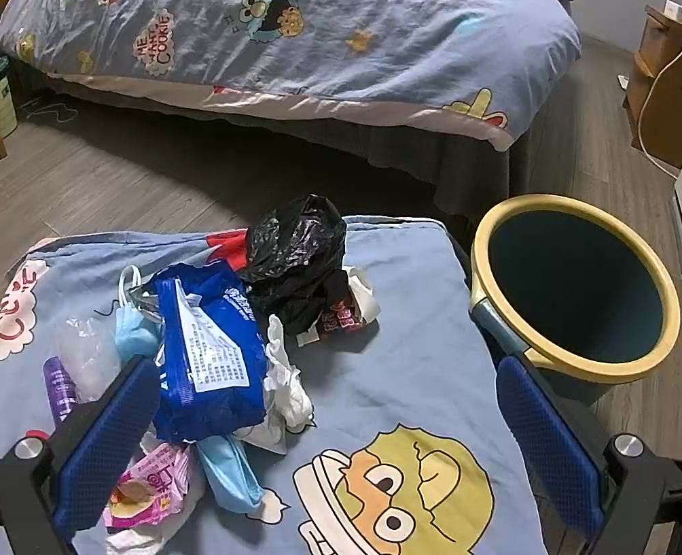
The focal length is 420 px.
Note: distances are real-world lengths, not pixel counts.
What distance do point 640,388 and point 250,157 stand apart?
3.217 ft

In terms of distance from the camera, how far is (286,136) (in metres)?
1.03

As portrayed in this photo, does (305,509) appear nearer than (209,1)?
Yes

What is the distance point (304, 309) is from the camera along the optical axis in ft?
1.13

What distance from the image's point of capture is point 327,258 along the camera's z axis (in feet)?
1.05

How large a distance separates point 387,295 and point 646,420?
538mm

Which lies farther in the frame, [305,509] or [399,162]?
[399,162]

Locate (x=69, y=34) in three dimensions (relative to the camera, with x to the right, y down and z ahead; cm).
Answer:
(-83.1, -72.7, 91.4)

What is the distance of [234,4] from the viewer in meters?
0.65

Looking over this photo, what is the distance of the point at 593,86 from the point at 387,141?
160.3 cm

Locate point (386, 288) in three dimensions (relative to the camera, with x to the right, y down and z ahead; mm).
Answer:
(44, 11, 409)

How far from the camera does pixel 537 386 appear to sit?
9.6 cm

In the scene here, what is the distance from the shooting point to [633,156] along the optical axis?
112.7cm

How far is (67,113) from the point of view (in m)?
1.20

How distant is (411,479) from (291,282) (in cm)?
17.9

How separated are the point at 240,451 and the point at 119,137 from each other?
44.36 inches

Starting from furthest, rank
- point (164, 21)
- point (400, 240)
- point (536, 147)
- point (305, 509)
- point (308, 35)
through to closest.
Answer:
point (536, 147) > point (164, 21) > point (308, 35) > point (400, 240) > point (305, 509)

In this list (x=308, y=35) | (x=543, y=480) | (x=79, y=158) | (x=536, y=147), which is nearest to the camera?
(x=543, y=480)

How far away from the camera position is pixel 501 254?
49.3cm

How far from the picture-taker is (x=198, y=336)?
0.26 m

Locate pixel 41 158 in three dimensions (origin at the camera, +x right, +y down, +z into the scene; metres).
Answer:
(-0.925, -0.349, 1.010)

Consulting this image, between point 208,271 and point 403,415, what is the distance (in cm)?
19.5

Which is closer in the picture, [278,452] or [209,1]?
[278,452]
